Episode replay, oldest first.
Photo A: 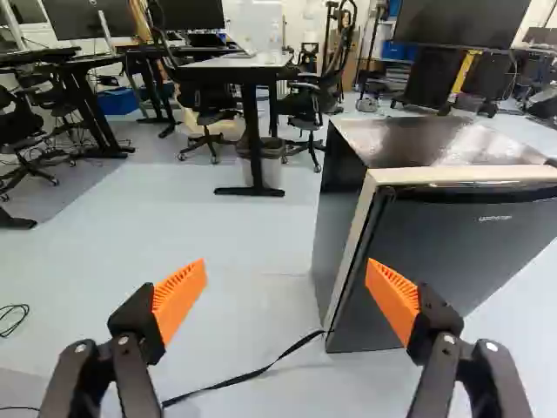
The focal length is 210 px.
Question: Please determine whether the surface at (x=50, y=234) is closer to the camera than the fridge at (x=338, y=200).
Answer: no

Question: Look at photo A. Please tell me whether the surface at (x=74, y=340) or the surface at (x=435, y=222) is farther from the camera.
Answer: the surface at (x=74, y=340)

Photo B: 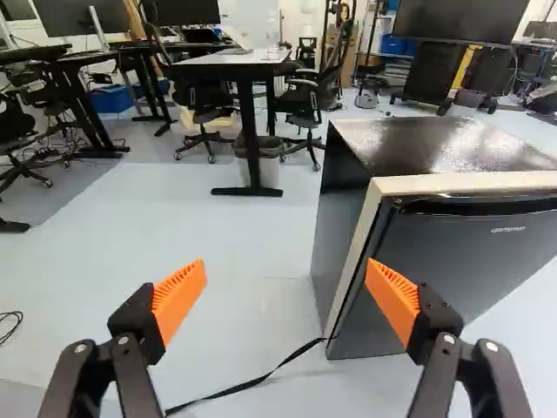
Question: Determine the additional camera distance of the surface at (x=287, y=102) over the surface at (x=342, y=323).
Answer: 1144 mm

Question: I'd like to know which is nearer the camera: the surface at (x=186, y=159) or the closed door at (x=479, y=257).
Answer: the closed door at (x=479, y=257)

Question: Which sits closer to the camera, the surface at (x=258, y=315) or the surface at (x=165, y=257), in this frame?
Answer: the surface at (x=258, y=315)

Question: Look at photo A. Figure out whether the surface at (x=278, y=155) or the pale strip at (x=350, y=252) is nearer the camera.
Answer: the pale strip at (x=350, y=252)

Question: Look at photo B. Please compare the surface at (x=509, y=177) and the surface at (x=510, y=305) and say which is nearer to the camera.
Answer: the surface at (x=509, y=177)

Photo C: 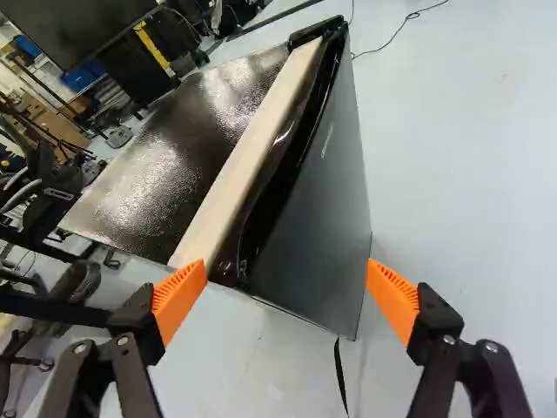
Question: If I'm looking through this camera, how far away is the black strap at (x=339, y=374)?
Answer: 718 mm

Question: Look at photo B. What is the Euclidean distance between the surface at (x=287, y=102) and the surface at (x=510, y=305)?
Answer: 1949 mm

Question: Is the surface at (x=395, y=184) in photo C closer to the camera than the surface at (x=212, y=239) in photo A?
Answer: yes

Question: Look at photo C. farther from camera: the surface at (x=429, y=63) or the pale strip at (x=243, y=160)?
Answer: the surface at (x=429, y=63)

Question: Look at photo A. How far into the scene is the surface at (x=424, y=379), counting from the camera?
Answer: 86 mm

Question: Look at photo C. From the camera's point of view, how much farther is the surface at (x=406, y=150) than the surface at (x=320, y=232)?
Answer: 836 mm

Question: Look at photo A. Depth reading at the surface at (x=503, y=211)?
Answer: 378 mm

